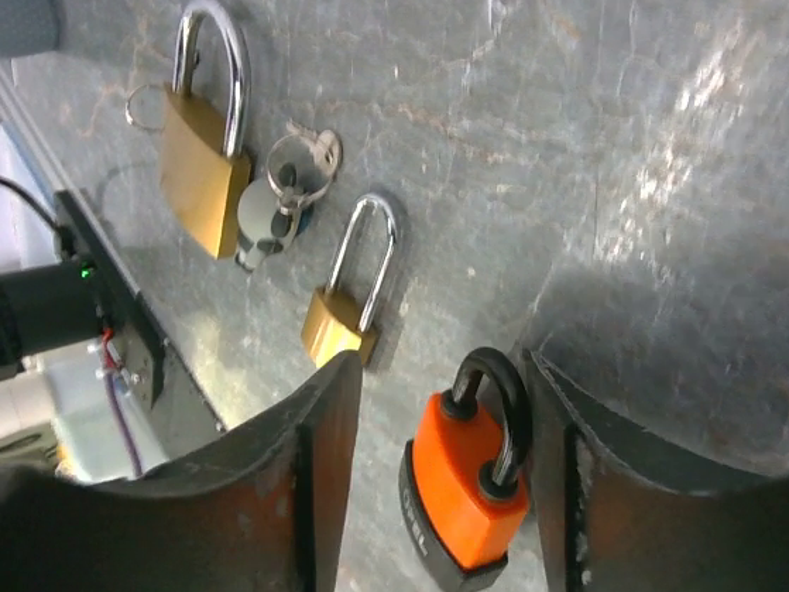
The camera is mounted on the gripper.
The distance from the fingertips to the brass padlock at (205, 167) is fifteen centimetres.
